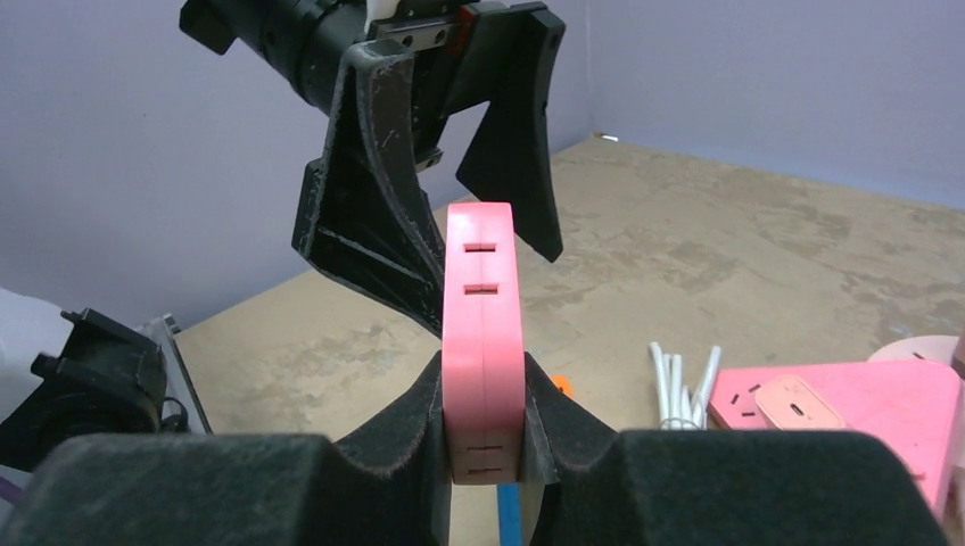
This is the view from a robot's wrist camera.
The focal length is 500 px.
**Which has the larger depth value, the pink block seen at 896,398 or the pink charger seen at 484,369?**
the pink block

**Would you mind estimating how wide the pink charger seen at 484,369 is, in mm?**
approx. 16 millimeters

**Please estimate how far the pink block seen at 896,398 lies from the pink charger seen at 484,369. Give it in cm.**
approx. 29.3 centimeters

